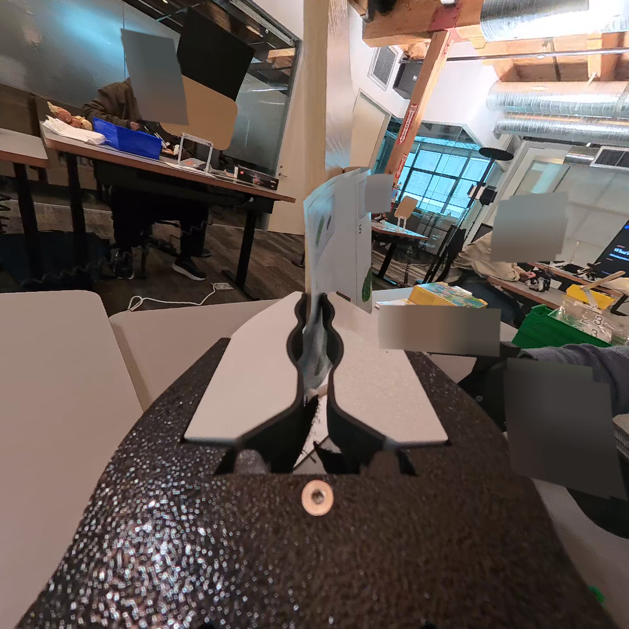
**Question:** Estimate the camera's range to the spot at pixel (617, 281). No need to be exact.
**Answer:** Maybe 227 cm.

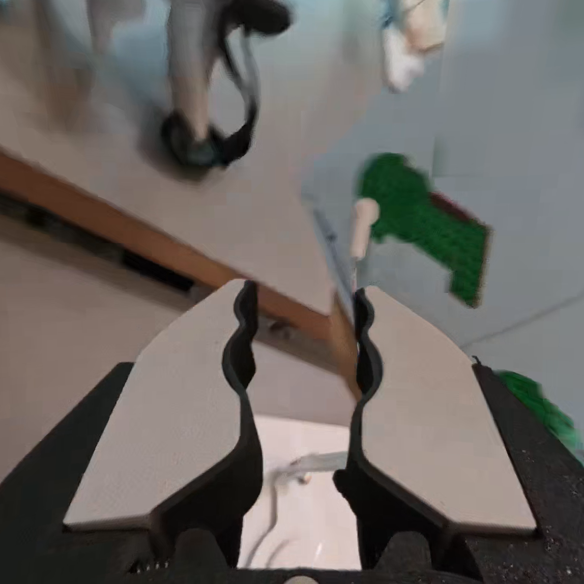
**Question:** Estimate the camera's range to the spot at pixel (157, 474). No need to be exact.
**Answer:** Maybe 7 cm.

